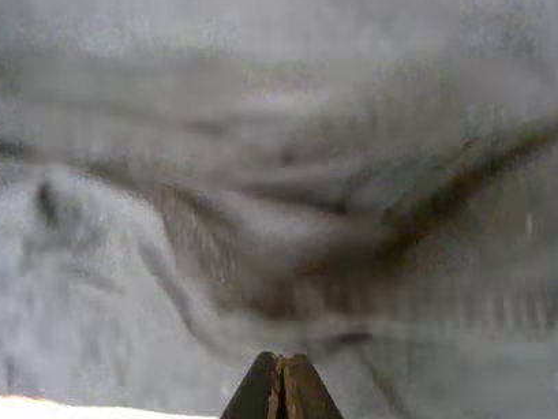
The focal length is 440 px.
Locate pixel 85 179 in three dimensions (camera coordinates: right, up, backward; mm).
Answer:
(-96, 15, -219)

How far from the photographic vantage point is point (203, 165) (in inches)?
8.30

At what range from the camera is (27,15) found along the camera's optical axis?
8.49 inches

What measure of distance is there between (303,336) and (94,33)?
175mm

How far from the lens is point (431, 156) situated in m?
0.191

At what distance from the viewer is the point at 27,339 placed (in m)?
0.238

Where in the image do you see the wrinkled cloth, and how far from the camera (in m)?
(257, 205), 0.207 m

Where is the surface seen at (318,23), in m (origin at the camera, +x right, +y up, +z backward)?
(0.017, 0.081, -0.193)

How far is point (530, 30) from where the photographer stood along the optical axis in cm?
17.9

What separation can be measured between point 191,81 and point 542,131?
0.506 feet

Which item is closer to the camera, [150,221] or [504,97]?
[504,97]

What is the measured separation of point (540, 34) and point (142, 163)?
0.602 ft

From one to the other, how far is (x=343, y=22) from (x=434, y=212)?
3.61 inches

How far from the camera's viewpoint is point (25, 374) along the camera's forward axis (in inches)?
9.46

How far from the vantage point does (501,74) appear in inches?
7.22

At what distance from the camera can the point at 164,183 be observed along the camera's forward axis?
21.4cm

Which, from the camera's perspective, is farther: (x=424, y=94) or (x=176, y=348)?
(x=176, y=348)
